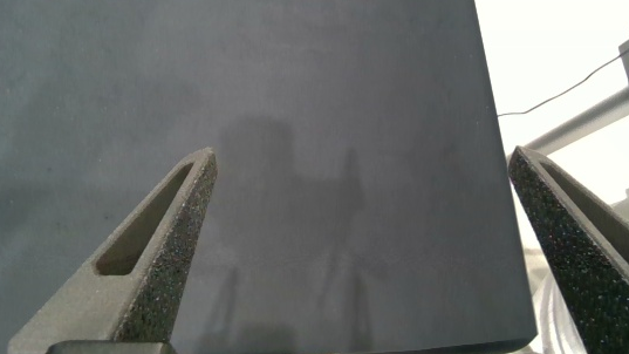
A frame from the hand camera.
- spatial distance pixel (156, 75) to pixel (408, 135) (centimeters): 23.9
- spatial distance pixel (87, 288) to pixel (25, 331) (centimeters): 1.1
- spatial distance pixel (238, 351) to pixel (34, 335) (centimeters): 24.1
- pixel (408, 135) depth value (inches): 14.5
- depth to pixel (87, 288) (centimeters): 7.5
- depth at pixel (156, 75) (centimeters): 34.1
